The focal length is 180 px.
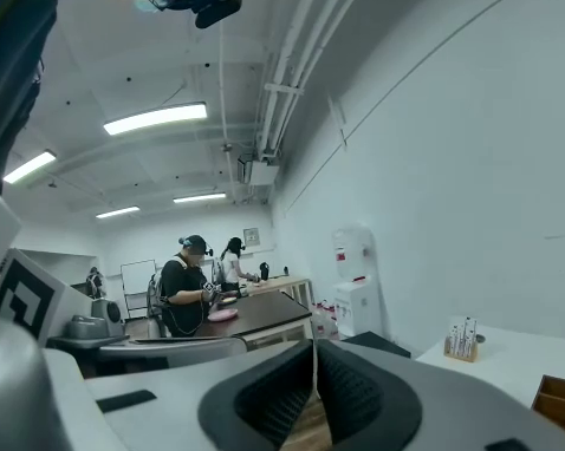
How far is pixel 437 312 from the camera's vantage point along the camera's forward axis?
2.364 ft

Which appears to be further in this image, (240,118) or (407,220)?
(240,118)

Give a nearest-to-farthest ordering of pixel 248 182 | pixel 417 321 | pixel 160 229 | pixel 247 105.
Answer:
pixel 417 321, pixel 247 105, pixel 248 182, pixel 160 229

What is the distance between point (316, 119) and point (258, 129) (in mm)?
1087

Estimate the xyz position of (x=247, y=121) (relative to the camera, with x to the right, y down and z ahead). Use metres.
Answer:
(-0.647, -1.841, 3.024)

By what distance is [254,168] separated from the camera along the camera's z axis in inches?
132.12

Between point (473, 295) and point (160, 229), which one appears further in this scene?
point (160, 229)

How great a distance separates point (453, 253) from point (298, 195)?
256.0 cm

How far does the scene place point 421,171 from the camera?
0.830m

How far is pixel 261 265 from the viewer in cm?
402.6

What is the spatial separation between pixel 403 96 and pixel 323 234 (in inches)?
67.09

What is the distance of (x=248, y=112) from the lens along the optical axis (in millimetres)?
2861

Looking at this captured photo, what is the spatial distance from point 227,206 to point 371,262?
16.570ft

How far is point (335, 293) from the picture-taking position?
140.9 cm

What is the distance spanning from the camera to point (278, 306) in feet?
4.755

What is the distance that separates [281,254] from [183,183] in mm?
3248

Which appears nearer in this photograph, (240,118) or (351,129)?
(351,129)

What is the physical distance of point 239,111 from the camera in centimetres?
280.0

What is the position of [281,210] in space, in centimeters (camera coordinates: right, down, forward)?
(-1.9, -35.9, 436.2)

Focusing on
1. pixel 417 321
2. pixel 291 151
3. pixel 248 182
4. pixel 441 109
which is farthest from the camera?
pixel 248 182

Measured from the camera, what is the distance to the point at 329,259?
7.047 ft

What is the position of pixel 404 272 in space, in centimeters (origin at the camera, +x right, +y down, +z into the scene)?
(81.5, 29.8, 99.2)

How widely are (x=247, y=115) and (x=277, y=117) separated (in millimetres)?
885
